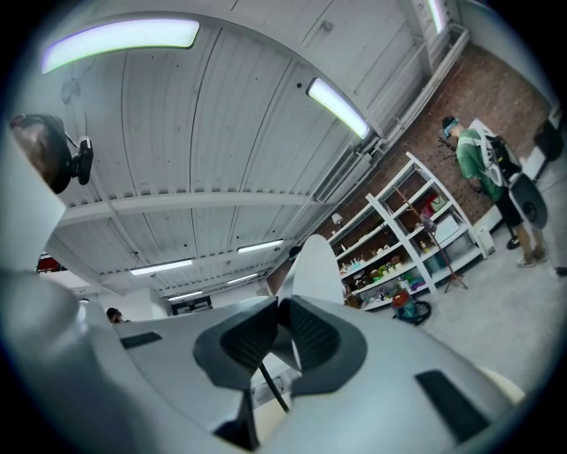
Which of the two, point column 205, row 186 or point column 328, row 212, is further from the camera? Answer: Point column 328, row 212
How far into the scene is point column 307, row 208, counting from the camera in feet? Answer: 11.2 feet
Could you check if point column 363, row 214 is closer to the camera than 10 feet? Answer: Yes
